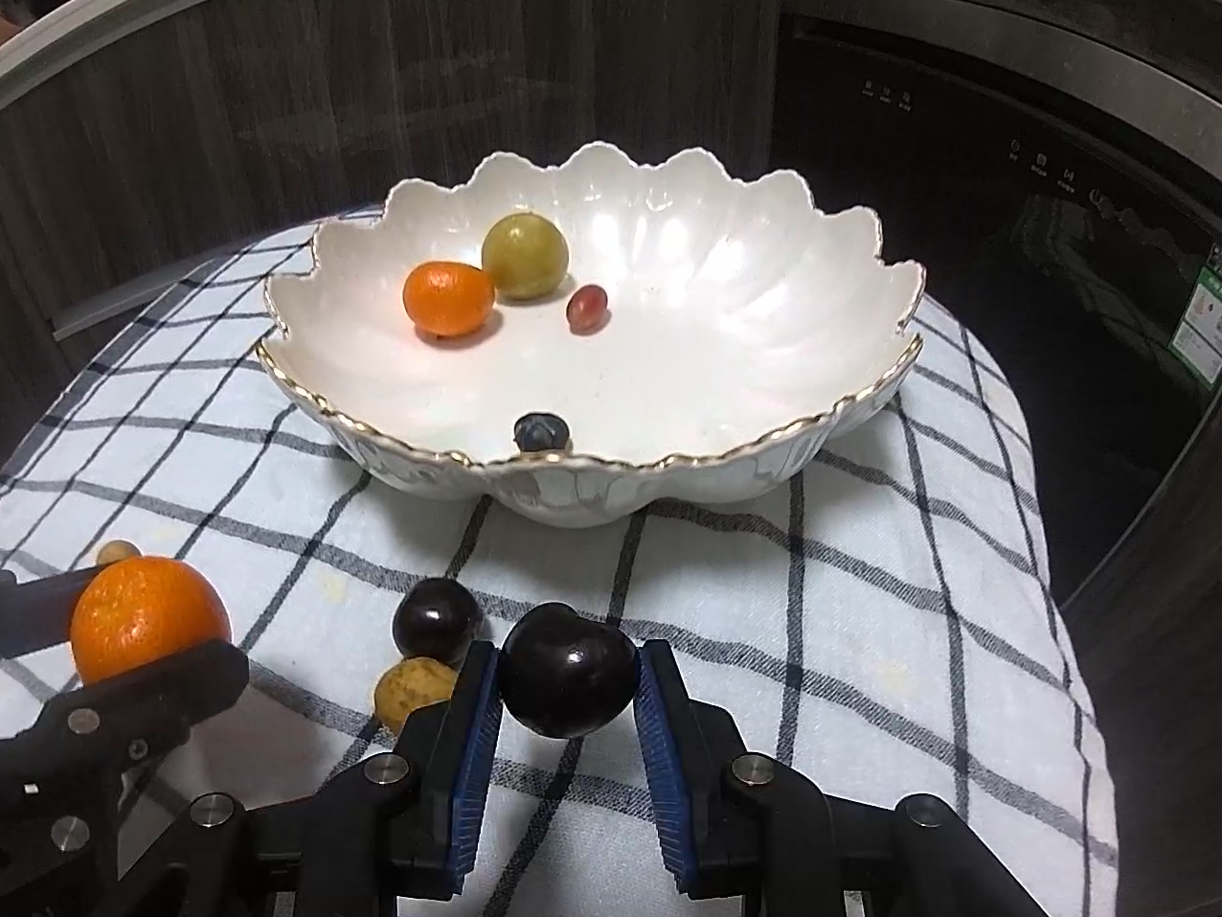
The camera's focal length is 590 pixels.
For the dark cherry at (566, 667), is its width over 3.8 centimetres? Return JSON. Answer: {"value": false}
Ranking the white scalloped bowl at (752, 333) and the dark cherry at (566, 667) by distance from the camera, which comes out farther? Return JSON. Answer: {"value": "white scalloped bowl"}
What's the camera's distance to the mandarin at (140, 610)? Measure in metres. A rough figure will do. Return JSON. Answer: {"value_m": 0.11}
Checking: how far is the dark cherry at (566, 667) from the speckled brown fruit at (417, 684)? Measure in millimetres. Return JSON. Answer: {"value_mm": 61}
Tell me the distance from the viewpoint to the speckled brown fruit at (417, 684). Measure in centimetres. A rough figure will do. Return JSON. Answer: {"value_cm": 15}
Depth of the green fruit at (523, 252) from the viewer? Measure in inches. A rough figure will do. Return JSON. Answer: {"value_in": 11}
